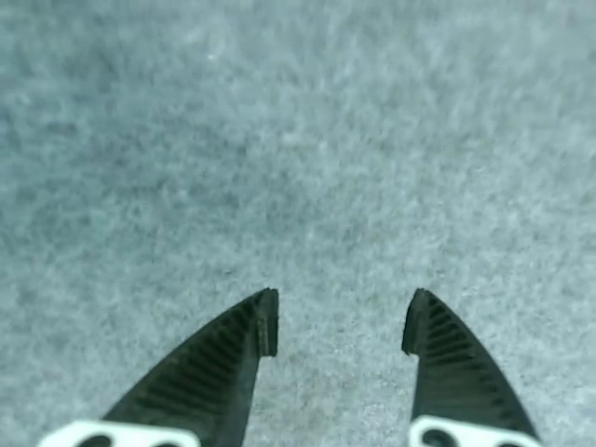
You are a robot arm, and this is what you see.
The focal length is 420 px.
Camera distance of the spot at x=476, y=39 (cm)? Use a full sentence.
The estimated depth of the spot at x=476, y=39 from the camera is 13.9 cm.
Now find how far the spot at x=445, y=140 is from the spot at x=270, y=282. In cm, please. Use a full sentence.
The estimated distance from the spot at x=445, y=140 to the spot at x=270, y=282 is 7.9 cm.
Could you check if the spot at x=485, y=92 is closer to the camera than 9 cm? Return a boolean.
False
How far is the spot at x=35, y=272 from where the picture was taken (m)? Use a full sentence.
From where the picture was taken, the spot at x=35, y=272 is about 0.152 m away.
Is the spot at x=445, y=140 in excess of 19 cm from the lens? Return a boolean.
False
